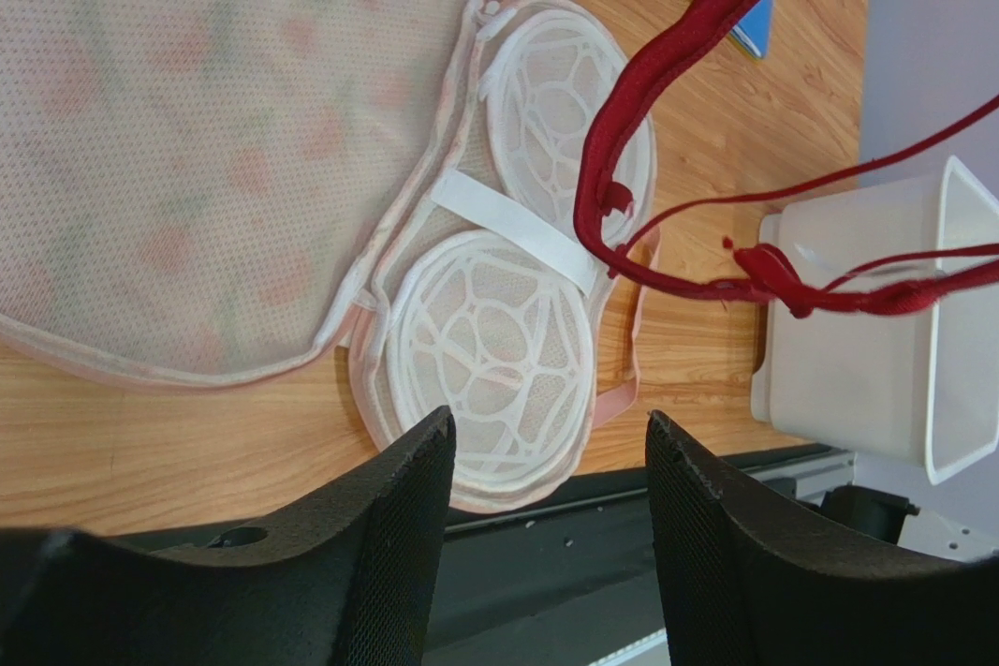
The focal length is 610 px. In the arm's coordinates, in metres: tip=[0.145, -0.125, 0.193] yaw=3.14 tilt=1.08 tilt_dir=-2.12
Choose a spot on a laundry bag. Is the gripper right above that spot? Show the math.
Laundry bag: at (156, 184)
Spot straight below the gripper: (273, 375)
Offset right in the image ≈ -0.045 m
Offset up in the image ≈ 0.081 m
Image right, in the arm's axes = (cos(yaw), sin(yaw)) = (cos(3.14), sin(3.14)) = (-1.000, 0.002)
Image up, in the arm's axes = (-sin(yaw), cos(yaw)) = (-0.002, -1.000)
Move = offset right × image right + offset up × image up = -0.045 × (-1.000, 0.002) + 0.081 × (-0.002, -1.000) = (0.045, -0.081) m
Goal = tip + move = (0.145, -0.125) + (0.045, -0.081) = (0.190, -0.206) m
Distance to move = √(0.045² + (-0.081)²) = 0.093 m
Lined up (within 0.02 m)? 0.093 ≥ 0.02, so no
